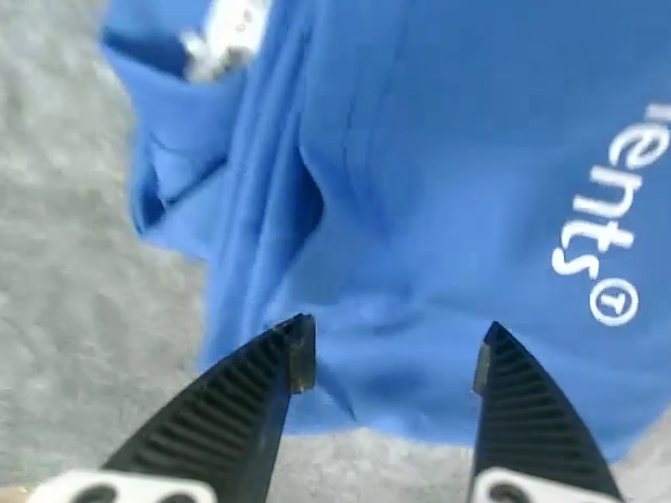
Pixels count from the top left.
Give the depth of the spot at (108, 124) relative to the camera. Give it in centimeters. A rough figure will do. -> 13
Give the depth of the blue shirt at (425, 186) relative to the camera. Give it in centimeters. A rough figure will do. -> 14
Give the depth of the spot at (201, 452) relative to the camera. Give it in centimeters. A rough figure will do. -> 8
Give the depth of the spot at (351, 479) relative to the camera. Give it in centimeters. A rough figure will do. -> 23
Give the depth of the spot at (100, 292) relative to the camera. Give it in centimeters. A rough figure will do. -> 16
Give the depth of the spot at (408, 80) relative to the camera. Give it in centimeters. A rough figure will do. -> 12
